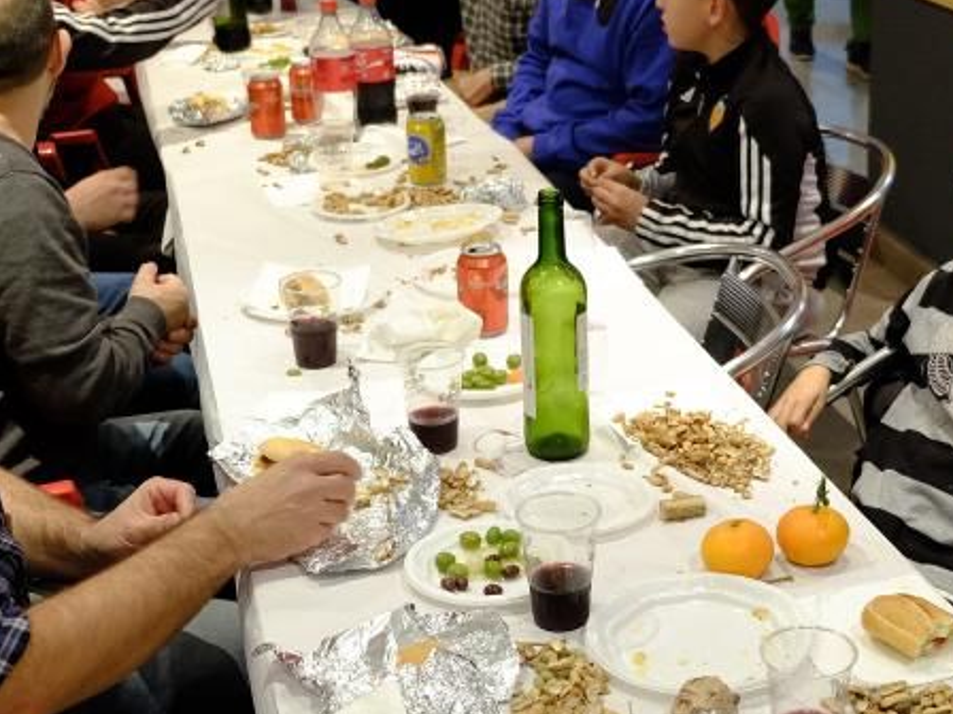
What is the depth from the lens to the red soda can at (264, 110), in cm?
360.0
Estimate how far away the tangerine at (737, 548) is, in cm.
170.4
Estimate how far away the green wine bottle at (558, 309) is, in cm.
200.2
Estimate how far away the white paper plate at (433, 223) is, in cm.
287.5
